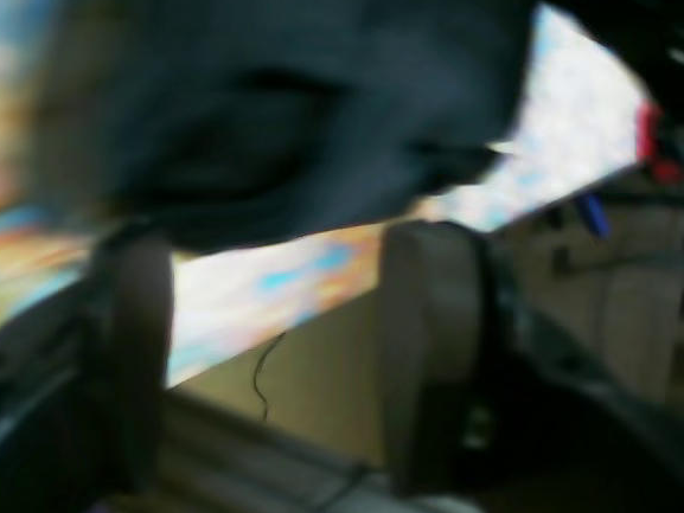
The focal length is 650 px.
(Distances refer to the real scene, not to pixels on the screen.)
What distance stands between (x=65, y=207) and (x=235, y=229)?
0.050 metres

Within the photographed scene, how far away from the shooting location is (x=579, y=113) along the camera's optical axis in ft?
1.770

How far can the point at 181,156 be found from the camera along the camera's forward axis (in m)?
0.186

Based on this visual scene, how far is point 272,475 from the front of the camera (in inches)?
11.13

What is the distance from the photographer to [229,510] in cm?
27.4

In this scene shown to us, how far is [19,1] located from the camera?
156mm

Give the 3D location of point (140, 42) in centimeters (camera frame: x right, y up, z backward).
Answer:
(-5.6, 5.9, -17.9)

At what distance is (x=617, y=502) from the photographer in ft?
0.233

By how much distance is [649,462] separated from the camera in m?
0.067

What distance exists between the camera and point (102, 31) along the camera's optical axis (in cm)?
17.5

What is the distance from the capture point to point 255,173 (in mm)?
201

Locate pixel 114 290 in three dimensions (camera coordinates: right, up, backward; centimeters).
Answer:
(-3.3, -0.5, -9.1)

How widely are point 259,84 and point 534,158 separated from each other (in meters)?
0.322

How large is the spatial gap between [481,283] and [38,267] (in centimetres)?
12.6

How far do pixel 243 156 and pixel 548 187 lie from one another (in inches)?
14.27

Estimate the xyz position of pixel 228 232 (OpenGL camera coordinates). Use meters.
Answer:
(-0.035, 0.007, -0.198)

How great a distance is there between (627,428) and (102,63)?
0.526 feet
